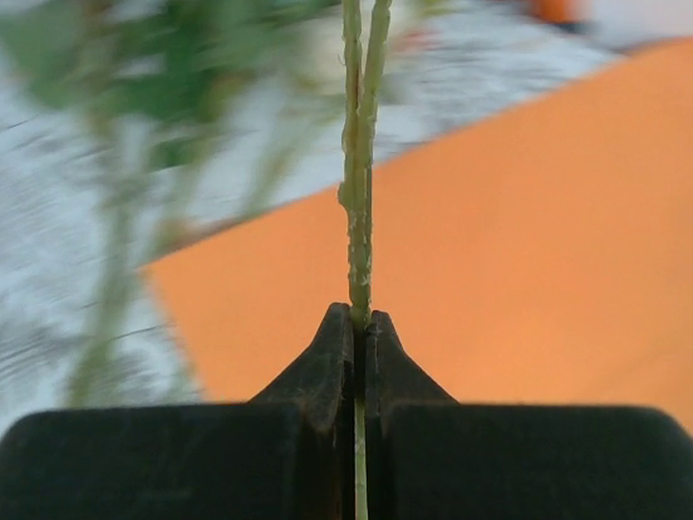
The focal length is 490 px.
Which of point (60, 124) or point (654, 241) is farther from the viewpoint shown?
point (654, 241)

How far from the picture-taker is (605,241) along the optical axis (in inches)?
16.76

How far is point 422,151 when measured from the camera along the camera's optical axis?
404mm

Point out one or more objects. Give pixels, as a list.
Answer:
- thin green stem (358,205)

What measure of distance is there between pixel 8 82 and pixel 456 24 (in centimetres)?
35.5

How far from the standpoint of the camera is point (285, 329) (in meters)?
0.366

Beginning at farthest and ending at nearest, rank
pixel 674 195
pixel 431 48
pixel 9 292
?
1. pixel 674 195
2. pixel 431 48
3. pixel 9 292

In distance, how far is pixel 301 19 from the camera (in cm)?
38.8

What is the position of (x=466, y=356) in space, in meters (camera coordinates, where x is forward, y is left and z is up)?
(0.389, -0.095, -0.076)

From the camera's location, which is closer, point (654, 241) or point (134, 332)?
point (134, 332)

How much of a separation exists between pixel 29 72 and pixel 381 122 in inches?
10.30

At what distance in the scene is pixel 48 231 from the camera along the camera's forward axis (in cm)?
34.4

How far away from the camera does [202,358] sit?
35.2 cm

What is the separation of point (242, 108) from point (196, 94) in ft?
0.116

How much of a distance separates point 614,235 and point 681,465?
1.491 feet

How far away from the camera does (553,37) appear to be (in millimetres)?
444

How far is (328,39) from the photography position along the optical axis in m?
0.400

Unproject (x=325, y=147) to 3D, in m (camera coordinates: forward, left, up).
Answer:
(0.389, 0.016, 0.089)
